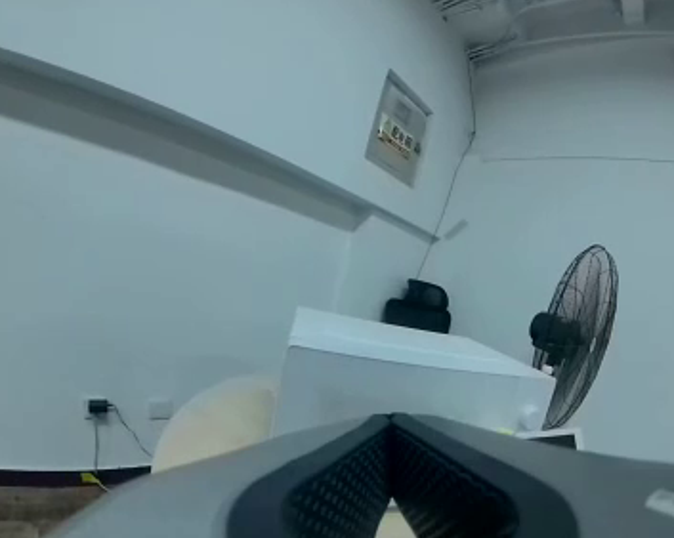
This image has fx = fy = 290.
Tell me how far into the scene the spot at column 403, row 365 sits, measured from the camera. Answer in meters. Roughly is fine.

It's 0.4 meters away.

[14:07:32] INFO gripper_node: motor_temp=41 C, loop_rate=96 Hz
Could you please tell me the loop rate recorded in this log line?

96 Hz

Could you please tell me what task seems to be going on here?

No clear task is under way; the gripper is just facing a white boxy object with nothing visibly held.

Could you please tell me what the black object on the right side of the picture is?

It is an electric fan with a round wire cage.

Camera-wise, the surface at column 627, row 151 or the surface at column 440, row 31, which is closer?

The surface at column 627, row 151.

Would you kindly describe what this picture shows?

It is a tilted, low view of a room with pale walls, showing a dark gripper at the bottom, a white boxy object in the middle, a black fan, the top of a black chair, and a panel on the wall.

I want the one farther from the camera, the surface at column 163, row 449 or the surface at column 512, row 86.

The surface at column 512, row 86 is further.

